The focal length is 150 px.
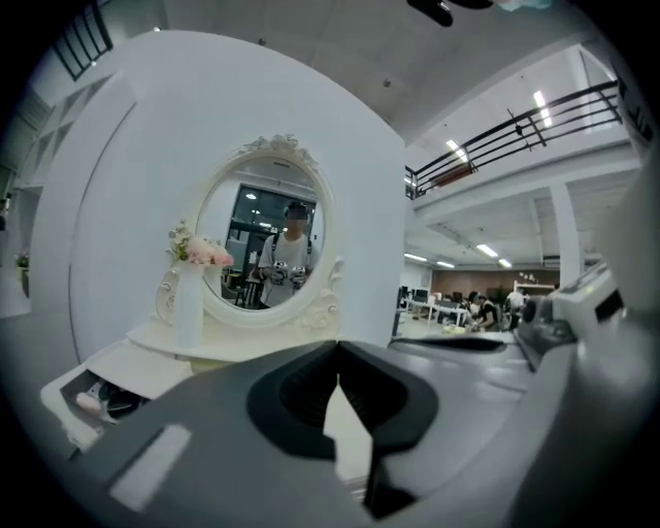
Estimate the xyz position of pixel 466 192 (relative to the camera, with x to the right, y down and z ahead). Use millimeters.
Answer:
(2087, -1127, 1876)

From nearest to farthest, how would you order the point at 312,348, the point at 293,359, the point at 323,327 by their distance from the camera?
the point at 293,359 → the point at 312,348 → the point at 323,327

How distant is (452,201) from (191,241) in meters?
3.162

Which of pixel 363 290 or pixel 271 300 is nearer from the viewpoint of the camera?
pixel 271 300

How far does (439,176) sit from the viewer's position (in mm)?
2573

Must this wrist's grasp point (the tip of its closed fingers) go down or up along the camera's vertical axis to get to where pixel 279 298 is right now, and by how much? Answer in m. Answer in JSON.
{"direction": "down", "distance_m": 0.075}

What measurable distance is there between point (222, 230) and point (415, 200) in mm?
3331

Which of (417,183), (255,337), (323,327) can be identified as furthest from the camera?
(417,183)

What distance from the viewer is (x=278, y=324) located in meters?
0.499

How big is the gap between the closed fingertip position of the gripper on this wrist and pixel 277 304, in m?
0.487

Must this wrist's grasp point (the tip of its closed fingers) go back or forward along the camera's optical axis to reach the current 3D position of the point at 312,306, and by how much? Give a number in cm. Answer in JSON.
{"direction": "forward", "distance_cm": 43.7}

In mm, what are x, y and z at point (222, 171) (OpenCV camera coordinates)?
(-401, -330, 436)

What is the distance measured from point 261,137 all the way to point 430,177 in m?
3.629

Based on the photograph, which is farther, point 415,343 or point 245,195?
point 245,195

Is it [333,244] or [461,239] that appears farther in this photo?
[461,239]

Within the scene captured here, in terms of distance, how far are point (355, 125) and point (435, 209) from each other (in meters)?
2.560

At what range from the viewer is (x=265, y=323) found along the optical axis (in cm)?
47.7

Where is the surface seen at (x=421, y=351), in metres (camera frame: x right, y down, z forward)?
(0.066, 0.066, 0.099)

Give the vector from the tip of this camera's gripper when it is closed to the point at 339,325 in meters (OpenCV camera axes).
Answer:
(0.014, 0.186, 0.466)

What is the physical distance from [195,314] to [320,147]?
2.436 feet

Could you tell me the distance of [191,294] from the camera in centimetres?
33.6

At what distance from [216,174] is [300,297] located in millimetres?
534

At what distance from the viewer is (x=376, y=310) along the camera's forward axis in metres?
0.682

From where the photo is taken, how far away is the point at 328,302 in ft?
1.860

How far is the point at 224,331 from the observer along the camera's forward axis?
1.419 feet

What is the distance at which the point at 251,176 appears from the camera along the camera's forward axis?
0.508 metres

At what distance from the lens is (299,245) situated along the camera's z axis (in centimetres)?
58.0
